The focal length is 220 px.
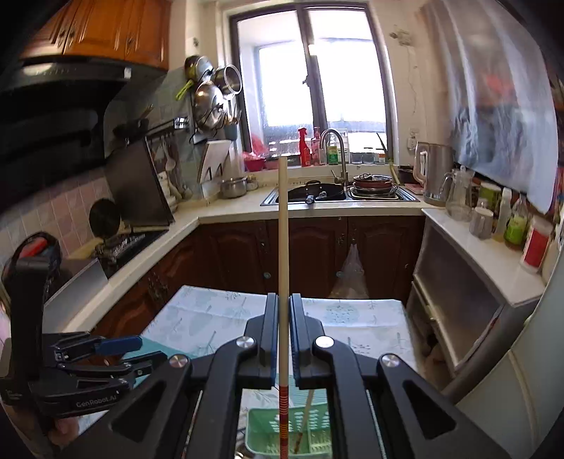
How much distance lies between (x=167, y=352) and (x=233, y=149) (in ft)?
4.095

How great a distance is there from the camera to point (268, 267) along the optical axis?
1064 mm

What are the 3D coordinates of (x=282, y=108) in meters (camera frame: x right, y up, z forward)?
(-0.008, 0.969, 1.344)

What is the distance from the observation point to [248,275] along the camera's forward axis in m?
1.109

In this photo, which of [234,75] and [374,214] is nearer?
[374,214]

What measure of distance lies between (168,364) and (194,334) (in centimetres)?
48.2

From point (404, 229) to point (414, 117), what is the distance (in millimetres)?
823

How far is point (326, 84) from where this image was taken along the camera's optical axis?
3.957ft

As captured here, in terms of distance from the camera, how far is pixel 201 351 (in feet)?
1.385

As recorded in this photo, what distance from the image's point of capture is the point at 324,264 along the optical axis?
3.331 ft

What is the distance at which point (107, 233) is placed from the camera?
0.906 metres

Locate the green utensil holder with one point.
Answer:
(261, 434)

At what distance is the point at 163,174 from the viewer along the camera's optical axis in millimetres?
1011

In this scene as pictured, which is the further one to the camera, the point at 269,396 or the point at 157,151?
the point at 157,151

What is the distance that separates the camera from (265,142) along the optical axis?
1479mm

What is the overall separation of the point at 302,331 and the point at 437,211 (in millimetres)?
955

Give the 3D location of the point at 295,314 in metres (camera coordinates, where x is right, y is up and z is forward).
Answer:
(0.006, -0.034, 0.099)
